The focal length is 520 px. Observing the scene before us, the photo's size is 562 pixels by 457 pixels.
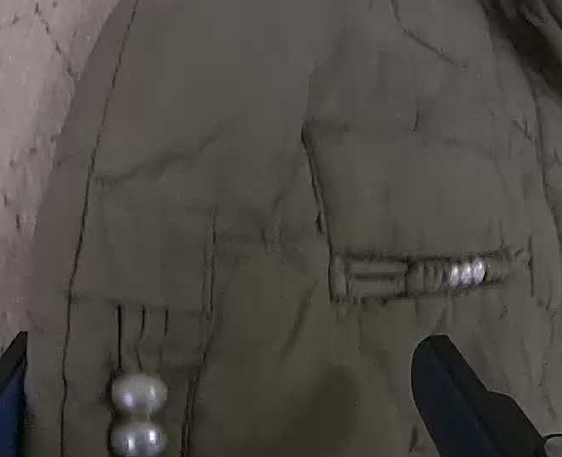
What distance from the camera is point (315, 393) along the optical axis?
123mm

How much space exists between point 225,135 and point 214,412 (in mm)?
63

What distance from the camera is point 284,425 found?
0.12 meters

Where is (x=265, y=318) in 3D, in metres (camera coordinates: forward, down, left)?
(0.119, 0.020, 0.003)

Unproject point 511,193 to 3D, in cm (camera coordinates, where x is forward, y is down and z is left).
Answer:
(21.4, -1.5, -10.2)

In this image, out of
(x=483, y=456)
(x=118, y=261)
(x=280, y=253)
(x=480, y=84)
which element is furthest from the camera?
(x=480, y=84)

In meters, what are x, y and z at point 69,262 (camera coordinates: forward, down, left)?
(0.097, 0.007, 0.041)

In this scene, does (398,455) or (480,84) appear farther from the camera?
(480,84)

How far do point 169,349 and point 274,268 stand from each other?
32 millimetres

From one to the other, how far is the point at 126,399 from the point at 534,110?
0.27 meters

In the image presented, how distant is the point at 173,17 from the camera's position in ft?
0.40

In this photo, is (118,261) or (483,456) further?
(118,261)

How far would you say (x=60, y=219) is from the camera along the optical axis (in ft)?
0.33

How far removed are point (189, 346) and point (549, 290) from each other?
0.622 ft

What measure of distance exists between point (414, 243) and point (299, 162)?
50mm

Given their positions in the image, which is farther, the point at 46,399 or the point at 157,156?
the point at 157,156

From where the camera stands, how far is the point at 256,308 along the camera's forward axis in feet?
0.39

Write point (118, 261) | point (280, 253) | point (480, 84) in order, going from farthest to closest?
1. point (480, 84)
2. point (280, 253)
3. point (118, 261)

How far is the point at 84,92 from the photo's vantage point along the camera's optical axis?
11.1 cm

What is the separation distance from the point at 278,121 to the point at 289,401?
0.224 ft

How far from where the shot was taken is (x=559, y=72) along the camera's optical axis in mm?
306

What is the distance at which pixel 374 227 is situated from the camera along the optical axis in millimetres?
147

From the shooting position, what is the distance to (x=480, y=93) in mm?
217
